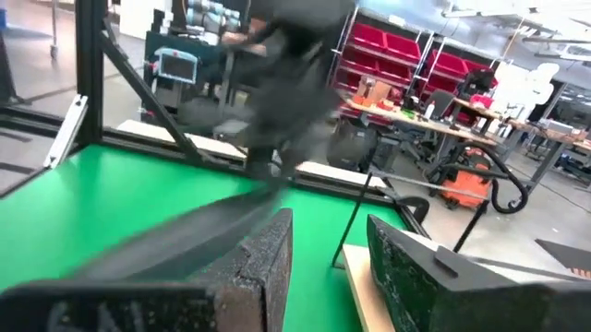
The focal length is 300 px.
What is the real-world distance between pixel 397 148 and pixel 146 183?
280.0 cm

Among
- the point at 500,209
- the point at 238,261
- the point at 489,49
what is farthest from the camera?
the point at 489,49

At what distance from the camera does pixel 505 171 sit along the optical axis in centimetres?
290.9

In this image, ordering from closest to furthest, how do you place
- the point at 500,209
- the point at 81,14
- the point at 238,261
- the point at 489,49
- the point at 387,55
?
the point at 238,261 → the point at 81,14 → the point at 500,209 → the point at 387,55 → the point at 489,49

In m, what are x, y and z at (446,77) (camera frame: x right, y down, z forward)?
(2.211, -1.332, 4.385)

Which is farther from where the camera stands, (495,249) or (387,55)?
(387,55)

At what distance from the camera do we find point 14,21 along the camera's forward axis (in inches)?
137.14

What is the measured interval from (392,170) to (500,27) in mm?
3104

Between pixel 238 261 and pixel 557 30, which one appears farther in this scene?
pixel 557 30

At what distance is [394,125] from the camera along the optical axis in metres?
3.524

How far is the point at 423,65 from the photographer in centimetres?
432.2

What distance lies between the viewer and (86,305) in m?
0.037

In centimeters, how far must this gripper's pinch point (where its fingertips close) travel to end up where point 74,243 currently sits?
41.5

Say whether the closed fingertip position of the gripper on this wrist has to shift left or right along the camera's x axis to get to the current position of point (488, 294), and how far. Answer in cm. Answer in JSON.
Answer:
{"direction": "right", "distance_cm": 1.9}

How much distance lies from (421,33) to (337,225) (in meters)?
4.586

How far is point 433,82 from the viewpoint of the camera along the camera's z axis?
4.392 m

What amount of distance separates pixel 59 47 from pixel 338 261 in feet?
15.240

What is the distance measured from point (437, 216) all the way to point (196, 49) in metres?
2.567

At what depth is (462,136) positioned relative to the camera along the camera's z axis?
3093 mm

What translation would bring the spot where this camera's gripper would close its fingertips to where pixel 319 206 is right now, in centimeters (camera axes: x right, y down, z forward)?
(3.9, 6.5, 54.7)

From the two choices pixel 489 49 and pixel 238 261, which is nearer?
pixel 238 261

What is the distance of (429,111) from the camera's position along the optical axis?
3.359 meters

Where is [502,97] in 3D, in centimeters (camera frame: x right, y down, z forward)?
(227.6, -78.3, 327.0)

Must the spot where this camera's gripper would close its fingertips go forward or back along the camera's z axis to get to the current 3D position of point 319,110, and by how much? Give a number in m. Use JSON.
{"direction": "forward", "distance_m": 0.141}

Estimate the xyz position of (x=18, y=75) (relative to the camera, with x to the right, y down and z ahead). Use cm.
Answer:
(-266.4, -89.0, 283.4)

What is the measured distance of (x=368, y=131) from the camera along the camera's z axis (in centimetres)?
296.3

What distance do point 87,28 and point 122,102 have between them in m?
2.740
